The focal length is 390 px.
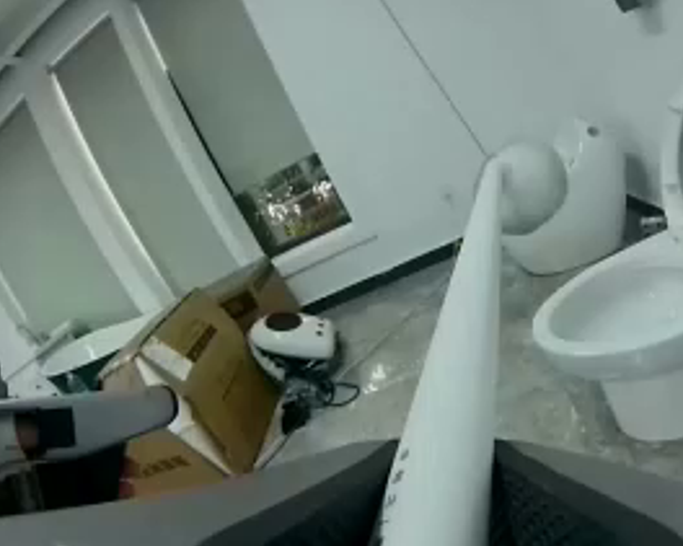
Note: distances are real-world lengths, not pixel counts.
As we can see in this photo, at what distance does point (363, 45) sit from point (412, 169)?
31.53 inches

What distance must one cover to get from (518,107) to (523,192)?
208.3 centimetres

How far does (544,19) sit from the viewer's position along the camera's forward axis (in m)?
1.703

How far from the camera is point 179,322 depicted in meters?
1.634

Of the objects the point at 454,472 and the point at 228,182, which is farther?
the point at 228,182

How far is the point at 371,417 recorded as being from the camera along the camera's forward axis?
149.1cm

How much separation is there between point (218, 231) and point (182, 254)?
45.5cm

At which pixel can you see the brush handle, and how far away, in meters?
[433,529], 0.073 meters

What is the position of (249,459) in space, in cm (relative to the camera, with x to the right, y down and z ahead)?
(-40.0, 76.2, 160.3)

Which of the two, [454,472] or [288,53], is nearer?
[454,472]

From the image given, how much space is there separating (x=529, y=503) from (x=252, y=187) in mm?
2898

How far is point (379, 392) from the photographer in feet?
5.303

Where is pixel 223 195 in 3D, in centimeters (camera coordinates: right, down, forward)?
(-82.8, -52.6, 276.6)

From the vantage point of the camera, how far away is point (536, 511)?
0.224 feet

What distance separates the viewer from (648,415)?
717 mm

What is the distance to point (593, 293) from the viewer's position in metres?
0.834

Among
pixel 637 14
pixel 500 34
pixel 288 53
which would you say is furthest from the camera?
pixel 288 53

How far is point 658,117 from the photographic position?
1.145m
